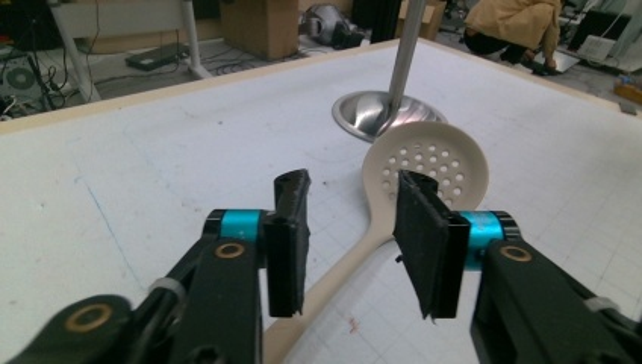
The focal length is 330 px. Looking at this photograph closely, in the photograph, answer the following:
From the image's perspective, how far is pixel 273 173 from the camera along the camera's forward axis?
0.316 meters

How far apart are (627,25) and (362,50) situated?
129.86 inches

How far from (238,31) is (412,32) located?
7.668 feet

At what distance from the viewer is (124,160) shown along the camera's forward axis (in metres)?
0.313

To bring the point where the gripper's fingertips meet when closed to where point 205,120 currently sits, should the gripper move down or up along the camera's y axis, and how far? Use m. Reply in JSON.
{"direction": "up", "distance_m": 0.079}

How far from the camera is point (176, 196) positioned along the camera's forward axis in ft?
0.919

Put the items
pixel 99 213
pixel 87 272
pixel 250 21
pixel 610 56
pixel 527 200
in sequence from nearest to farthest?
pixel 87 272 < pixel 99 213 < pixel 527 200 < pixel 250 21 < pixel 610 56

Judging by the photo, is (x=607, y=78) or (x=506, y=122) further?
(x=607, y=78)

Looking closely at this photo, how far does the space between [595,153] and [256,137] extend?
408mm

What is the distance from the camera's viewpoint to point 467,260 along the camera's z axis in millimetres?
74

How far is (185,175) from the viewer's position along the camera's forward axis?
0.302 m

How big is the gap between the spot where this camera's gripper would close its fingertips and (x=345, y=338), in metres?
0.121

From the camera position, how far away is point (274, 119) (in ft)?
1.307

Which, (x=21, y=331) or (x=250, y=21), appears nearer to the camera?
(x=21, y=331)

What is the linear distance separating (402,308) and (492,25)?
7.504ft

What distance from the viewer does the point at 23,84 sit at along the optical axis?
51.48 inches

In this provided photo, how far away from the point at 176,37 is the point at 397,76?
2.378m

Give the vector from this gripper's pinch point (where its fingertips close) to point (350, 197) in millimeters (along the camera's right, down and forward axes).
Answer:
(17, 7, 184)

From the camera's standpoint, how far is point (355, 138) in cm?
37.8

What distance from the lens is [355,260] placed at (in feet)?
0.799

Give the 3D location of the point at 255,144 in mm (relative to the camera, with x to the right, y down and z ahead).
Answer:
(-71, -40, 352)

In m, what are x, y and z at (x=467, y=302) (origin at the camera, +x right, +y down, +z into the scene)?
(0.099, 0.082, 0.223)

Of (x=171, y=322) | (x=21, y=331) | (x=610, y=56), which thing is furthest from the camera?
(x=610, y=56)

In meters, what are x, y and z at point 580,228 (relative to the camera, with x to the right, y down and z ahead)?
(0.232, 0.041, 0.291)

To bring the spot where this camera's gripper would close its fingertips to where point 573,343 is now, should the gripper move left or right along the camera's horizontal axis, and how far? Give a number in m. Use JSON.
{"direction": "right", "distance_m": 0.026}

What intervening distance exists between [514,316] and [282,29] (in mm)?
2475

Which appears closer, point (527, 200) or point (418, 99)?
point (527, 200)
